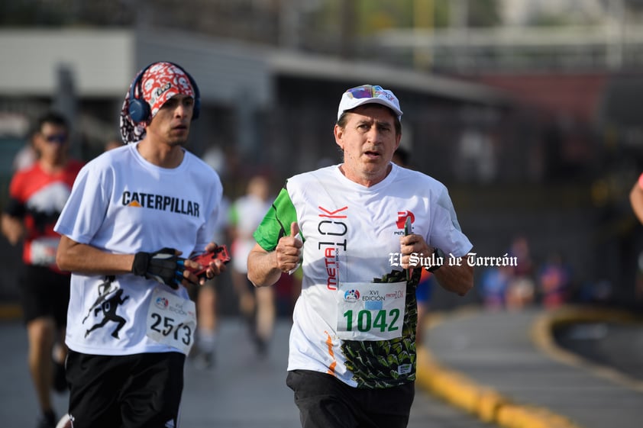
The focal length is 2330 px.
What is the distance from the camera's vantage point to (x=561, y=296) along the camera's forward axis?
50.8m

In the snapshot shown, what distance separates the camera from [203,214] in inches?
462

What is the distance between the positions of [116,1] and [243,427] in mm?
38297

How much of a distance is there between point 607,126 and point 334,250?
51395 millimetres

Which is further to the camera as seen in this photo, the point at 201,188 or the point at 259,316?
the point at 259,316

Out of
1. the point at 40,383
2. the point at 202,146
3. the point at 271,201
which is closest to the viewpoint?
the point at 40,383

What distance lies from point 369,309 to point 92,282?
1.95 meters

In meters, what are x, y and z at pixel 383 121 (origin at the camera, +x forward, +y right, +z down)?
(9.68, 0.26, -0.38)

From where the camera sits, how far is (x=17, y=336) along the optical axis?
30906mm

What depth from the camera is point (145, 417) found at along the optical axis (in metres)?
10.7

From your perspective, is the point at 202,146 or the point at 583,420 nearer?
the point at 583,420

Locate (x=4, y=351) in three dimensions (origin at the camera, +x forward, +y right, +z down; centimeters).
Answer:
(2747, -374, 162)

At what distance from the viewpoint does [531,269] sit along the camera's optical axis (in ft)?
163

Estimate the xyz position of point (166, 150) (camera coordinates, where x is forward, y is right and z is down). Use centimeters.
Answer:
(1136, -75, -31)

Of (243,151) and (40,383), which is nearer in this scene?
(40,383)

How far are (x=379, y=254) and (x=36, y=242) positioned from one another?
7.66m

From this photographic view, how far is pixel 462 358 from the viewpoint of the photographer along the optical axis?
27187 mm

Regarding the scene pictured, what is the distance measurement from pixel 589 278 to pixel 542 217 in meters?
1.91

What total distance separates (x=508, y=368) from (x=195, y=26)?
4596 cm

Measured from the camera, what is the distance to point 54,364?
58.7ft

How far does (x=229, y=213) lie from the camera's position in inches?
1341

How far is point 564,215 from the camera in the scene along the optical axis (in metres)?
52.7

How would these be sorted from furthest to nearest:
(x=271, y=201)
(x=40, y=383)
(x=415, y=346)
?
(x=271, y=201) > (x=40, y=383) > (x=415, y=346)
